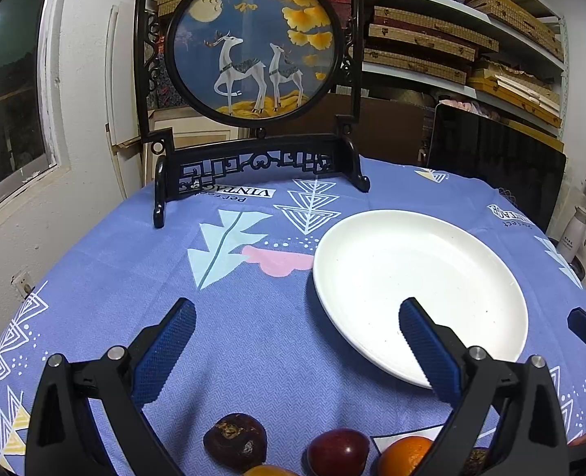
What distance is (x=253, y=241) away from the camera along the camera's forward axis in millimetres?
316

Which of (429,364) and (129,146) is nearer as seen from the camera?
(429,364)

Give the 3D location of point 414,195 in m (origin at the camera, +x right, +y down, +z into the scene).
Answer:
(0.244, -0.084, 0.456)

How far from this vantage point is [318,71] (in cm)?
37.0

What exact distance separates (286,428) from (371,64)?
1.25 metres

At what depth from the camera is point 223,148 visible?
0.39 meters

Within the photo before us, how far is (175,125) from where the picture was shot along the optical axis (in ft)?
3.74

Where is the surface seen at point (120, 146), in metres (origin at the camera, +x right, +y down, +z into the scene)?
(-0.920, -0.481, 1.039)

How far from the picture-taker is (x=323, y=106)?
3.402ft

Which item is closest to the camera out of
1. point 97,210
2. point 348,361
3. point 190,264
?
point 348,361

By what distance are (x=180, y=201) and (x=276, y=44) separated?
316mm

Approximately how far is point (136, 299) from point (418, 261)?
330 millimetres

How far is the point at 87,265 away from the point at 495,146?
1.46 m

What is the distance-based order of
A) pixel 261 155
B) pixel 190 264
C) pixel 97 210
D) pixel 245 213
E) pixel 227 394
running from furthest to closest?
pixel 97 210 > pixel 261 155 > pixel 245 213 > pixel 190 264 > pixel 227 394

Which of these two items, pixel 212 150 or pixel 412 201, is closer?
pixel 212 150

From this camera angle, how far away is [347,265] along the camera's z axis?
0.891ft

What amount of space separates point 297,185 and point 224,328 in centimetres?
32.3

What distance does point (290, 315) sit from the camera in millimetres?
227

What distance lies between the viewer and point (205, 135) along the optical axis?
1134 mm

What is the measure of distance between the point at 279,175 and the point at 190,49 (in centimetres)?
28.8

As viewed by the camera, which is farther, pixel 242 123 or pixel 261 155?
pixel 261 155

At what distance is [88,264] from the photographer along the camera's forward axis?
25.4cm

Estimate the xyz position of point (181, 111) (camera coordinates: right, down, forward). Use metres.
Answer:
(-0.594, -0.662, 1.110)
